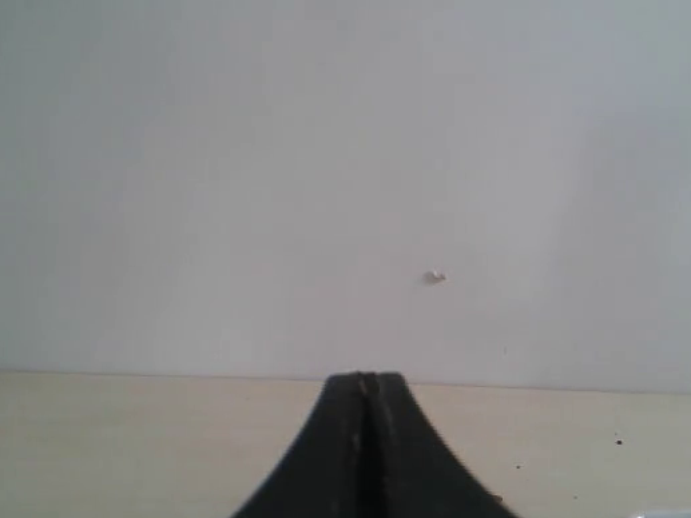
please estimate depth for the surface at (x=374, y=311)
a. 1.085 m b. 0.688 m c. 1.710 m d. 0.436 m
b
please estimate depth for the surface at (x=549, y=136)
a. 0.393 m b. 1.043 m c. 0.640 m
c
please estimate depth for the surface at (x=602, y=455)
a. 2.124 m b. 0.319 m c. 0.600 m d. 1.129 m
c
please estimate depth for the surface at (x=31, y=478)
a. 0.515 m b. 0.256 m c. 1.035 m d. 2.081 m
a
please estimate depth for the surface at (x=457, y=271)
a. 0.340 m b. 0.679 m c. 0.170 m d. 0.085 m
b
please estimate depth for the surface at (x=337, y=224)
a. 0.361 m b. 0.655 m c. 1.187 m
b
